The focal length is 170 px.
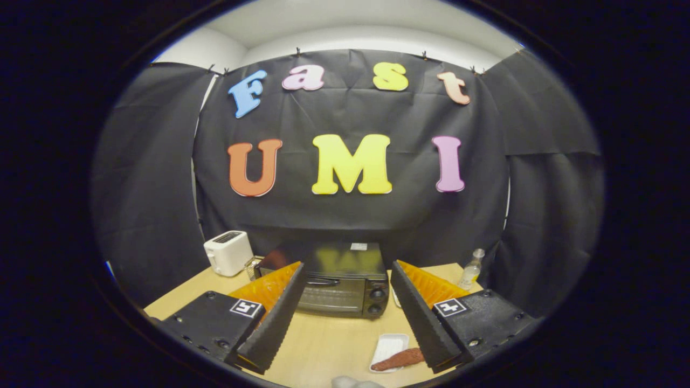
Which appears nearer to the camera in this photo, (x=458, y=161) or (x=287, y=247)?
(x=287, y=247)

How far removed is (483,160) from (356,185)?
2.284 ft

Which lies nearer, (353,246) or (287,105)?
(353,246)

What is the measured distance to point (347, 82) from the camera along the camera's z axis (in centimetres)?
71.8

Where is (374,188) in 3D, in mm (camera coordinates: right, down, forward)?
(107, -40, 754)

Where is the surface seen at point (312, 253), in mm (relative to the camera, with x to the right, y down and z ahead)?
(-110, 190, 476)

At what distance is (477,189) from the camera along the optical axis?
70.3 cm

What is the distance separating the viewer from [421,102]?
708 millimetres

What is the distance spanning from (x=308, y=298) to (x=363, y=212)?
48.1 centimetres

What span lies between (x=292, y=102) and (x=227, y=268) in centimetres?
92.9

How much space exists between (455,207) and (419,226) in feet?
0.695

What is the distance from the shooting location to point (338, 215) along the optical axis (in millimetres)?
759

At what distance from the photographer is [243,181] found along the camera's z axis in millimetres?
744

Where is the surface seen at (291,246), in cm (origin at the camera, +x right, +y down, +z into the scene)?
(-18.7, 18.5, 51.7)

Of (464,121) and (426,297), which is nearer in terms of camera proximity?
(426,297)

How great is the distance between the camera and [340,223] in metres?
0.758

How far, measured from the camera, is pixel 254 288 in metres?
0.088

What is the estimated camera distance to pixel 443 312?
5.6 cm

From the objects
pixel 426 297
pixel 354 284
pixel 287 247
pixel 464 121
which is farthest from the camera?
pixel 464 121

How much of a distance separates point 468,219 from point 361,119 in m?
0.769

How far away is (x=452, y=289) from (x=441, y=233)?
76.8cm

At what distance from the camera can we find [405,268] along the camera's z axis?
12.8 centimetres

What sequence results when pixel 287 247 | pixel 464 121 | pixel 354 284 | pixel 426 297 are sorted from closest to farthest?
pixel 426 297 < pixel 354 284 < pixel 287 247 < pixel 464 121
